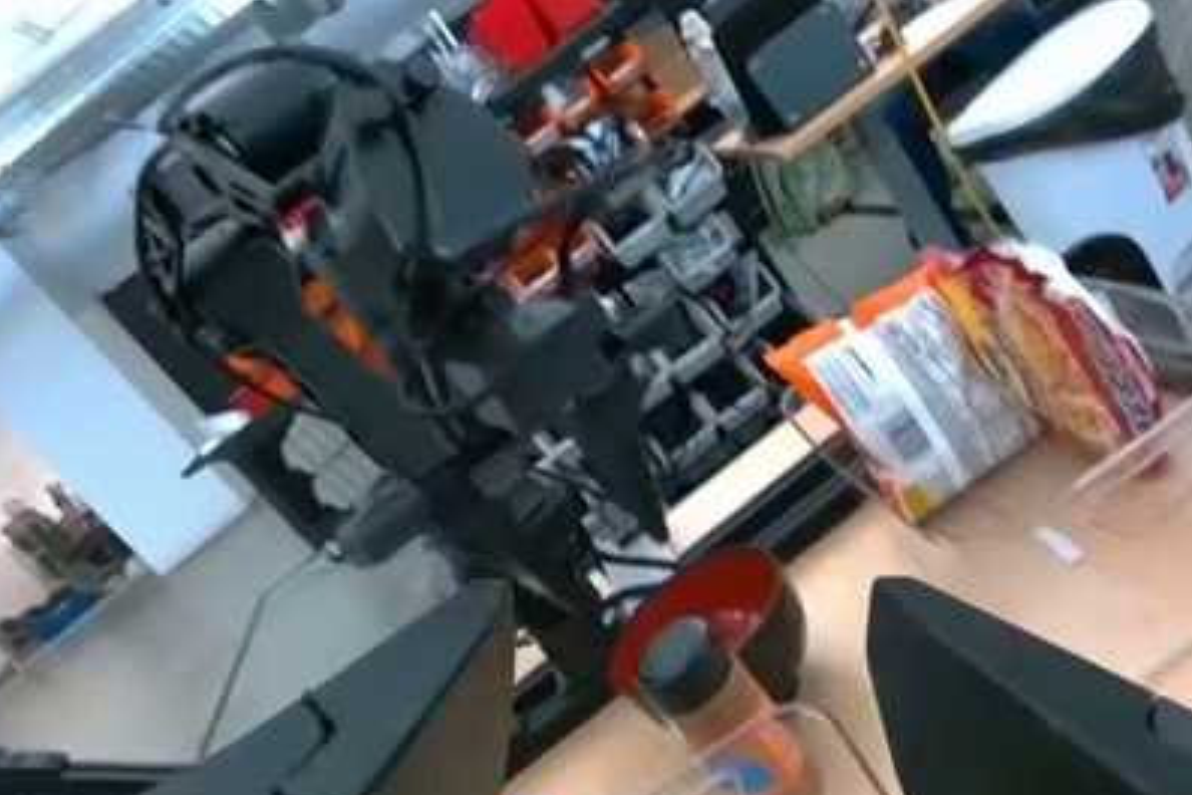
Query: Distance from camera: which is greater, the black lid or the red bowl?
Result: the red bowl
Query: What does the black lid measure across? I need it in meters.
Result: 0.037 m
